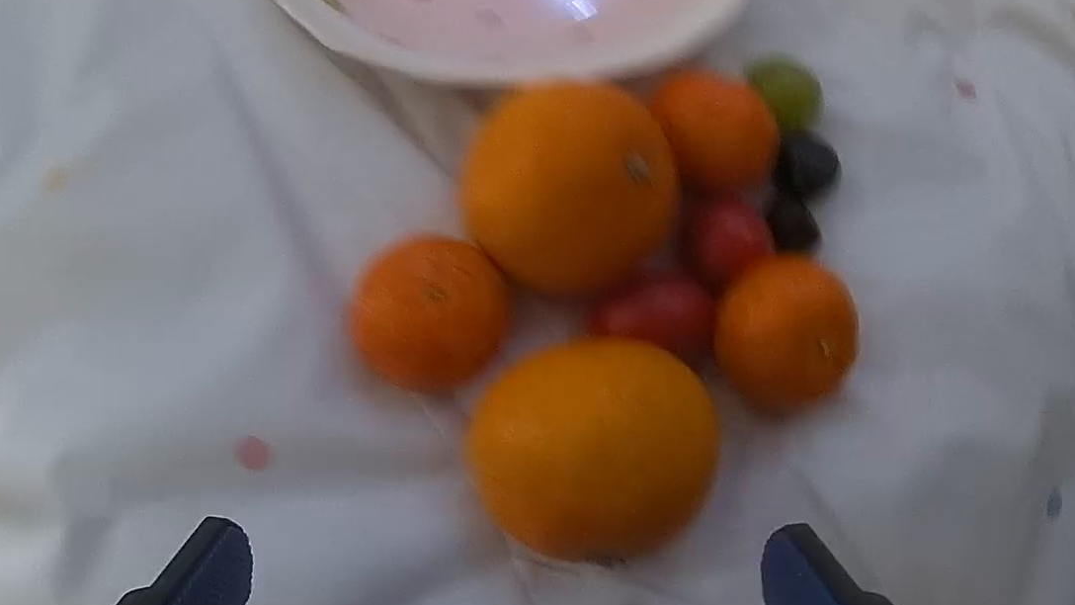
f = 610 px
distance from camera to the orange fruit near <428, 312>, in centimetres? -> approx. 15.2 centimeters
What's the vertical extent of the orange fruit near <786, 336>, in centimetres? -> approx. 2.0 centimeters
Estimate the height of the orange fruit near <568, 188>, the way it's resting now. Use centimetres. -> approx. 3.0 centimeters
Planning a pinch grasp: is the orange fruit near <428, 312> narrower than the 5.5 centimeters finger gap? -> yep
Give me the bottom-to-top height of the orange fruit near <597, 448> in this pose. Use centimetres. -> approx. 3.1 centimeters
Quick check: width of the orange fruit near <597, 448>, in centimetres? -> approx. 6.0 centimeters
